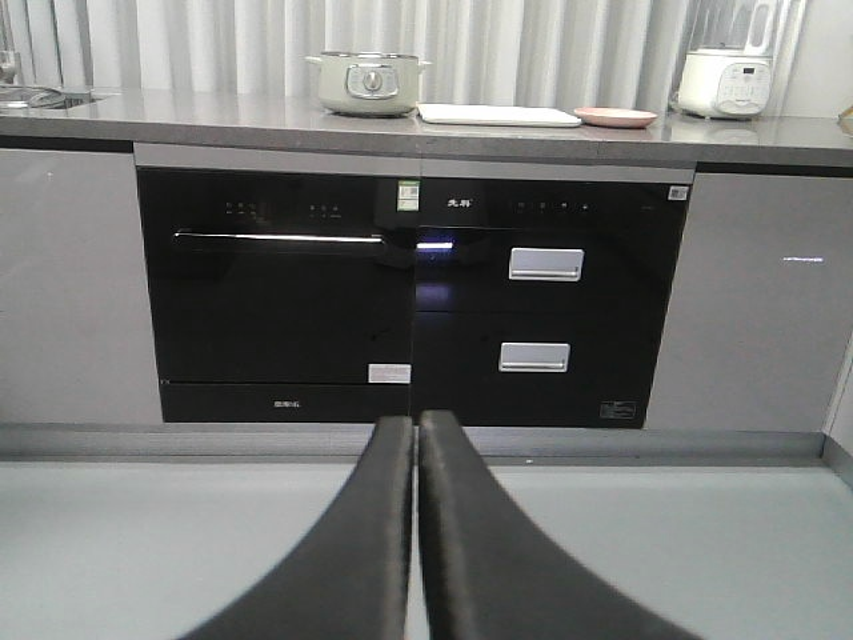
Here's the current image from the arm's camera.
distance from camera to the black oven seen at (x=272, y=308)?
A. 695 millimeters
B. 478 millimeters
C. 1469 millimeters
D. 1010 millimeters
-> C
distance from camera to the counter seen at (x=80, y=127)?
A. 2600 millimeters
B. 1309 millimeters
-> B
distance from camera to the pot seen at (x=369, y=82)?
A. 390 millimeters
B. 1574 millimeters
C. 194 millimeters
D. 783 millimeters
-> B
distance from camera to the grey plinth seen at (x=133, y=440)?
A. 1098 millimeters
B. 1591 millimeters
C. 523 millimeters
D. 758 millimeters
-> B
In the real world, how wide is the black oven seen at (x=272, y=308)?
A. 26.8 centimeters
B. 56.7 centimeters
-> B
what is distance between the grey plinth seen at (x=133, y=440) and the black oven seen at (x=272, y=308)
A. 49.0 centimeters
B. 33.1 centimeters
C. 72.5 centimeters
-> A
